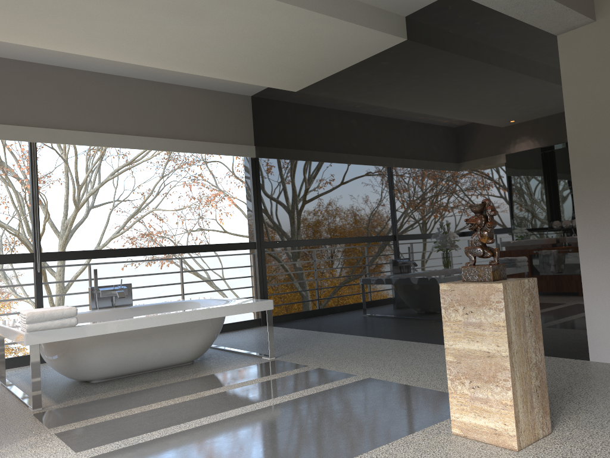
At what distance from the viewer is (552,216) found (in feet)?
12.6

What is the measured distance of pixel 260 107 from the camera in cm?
679

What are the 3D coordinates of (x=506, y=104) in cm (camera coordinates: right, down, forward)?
(157, -93, 412)

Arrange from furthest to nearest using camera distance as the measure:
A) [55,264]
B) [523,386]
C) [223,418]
1. [55,264]
2. [223,418]
3. [523,386]

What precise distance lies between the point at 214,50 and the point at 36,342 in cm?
288

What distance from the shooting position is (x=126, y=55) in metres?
4.78

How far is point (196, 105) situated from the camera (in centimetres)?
644

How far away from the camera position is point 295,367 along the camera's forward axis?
4142 mm

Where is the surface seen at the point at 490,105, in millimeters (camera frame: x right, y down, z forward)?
(1484, -947, 4226)

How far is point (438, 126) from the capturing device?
15.2ft

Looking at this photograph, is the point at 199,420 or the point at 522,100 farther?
the point at 522,100

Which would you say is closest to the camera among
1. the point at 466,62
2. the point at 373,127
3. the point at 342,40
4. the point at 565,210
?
the point at 565,210

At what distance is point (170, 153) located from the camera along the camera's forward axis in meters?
18.9

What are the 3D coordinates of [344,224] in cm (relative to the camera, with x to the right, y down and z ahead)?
(41, 1, 560)

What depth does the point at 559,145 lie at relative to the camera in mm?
3802

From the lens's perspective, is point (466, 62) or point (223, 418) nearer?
point (223, 418)

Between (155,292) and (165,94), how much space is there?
2841 mm

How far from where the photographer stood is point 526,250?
402 centimetres

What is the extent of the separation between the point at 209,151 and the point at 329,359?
10.6 ft

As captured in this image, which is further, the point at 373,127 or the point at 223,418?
the point at 373,127

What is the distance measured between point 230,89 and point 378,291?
10.5 feet

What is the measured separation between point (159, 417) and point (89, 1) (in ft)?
9.46

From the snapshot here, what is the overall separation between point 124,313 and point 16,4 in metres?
2.69
